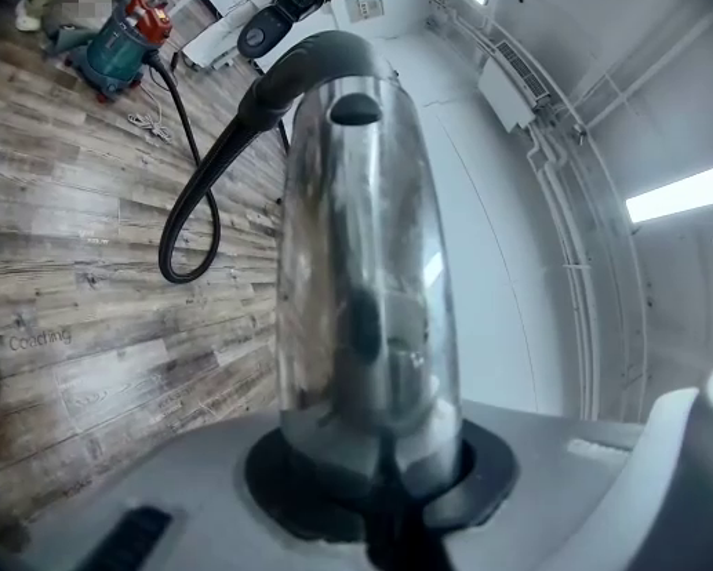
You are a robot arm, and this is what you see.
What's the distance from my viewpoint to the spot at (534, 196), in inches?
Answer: The camera is 80.3 inches from the spot at (534, 196).
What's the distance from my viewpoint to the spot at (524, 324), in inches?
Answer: The camera is 84.0 inches from the spot at (524, 324).
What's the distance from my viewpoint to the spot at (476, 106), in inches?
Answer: The camera is 82.2 inches from the spot at (476, 106).
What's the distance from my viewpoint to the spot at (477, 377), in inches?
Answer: The camera is 88.9 inches from the spot at (477, 377).
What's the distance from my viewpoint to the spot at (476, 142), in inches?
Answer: The camera is 84.6 inches from the spot at (476, 142).
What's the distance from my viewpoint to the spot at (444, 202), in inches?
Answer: The camera is 89.8 inches from the spot at (444, 202).
